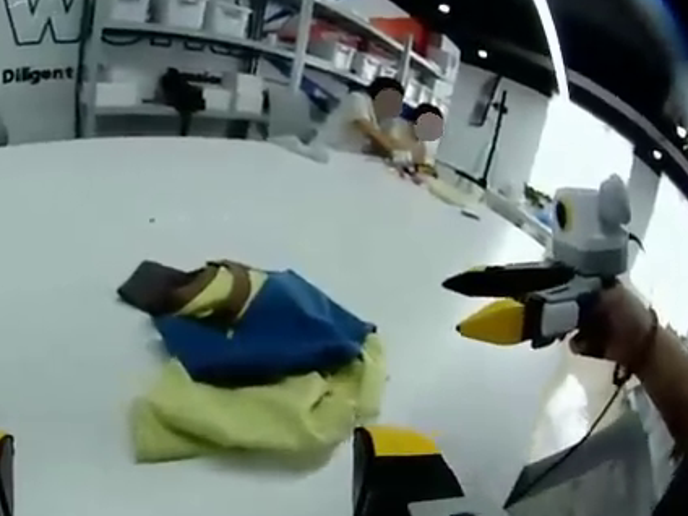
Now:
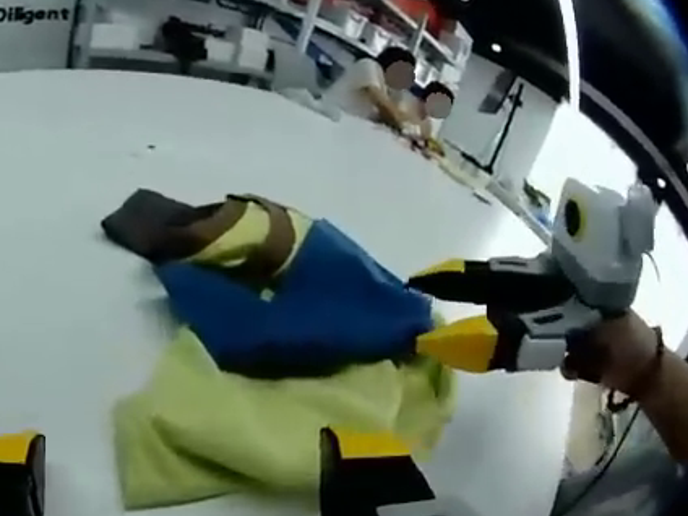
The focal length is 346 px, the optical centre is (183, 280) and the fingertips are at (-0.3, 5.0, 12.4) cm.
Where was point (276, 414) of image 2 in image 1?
[234, 407]
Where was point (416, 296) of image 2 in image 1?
[345, 323]
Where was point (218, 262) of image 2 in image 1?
[195, 314]
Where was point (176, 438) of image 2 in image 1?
[168, 420]
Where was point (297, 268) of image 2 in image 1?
[251, 313]
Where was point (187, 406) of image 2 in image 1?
[174, 402]
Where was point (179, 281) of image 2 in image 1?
[169, 328]
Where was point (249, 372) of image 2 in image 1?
[214, 383]
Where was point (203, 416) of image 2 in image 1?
[185, 408]
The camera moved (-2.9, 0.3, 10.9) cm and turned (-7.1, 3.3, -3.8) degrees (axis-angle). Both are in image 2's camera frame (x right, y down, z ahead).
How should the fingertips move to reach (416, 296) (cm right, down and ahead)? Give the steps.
In image 1: (345, 323)
Lens distortion: too large to triangulate
Depth by eye: about 20.2 cm
Right of the camera: about 16.4 cm
Down from the camera: about 1.1 cm
From the fingertips = (right, down, depth) - fingertips = (16.4, 1.1, 20.2) - (-0.3, 5.0, 12.4) = (16.7, -3.9, 7.8) cm
Is that point where the fingertips would close? no
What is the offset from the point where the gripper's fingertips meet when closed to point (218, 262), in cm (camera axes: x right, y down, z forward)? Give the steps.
In image 1: (195, 314)
Lens distortion: small
With the camera's turn undone = (195, 314) rotated by (7.1, -3.3, 3.8) degrees = (174, 271)
Parallax in x = 174 - 218 = -44 px
Pixels from centre = 174 - 183 = -9 px
Depth = (focal length * move right - pixels from centre * move ahead) / parallax = (346 * (-2.9) - (-9) * 10.9) / (-44) = (-1003.4 - (-98.1)) / (-44) = -905.3 / (-44) = 20.6 cm
Right of the camera = (x - centre x) * depth / focal length = (218 - 183) * 20.6 / 346 = 2.1 cm
Down from the camera = (y - centre y) * depth / focal length = (262 - 280) * 20.6 / 346 = -1.1 cm
From the fingertips = (right, down, depth) - fingertips = (2.1, -1.1, 20.6) - (-0.3, 5.0, 12.4) = (2.4, -6.1, 8.2) cm
Is that point where the fingertips would close? no
